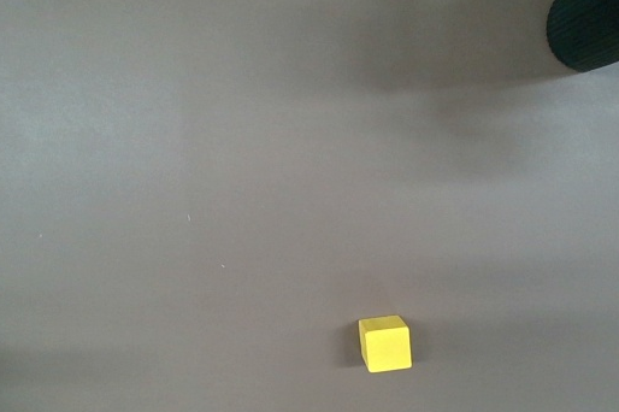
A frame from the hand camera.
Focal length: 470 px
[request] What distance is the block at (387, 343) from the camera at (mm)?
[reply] about 520 mm
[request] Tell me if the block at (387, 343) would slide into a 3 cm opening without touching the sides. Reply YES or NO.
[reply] NO
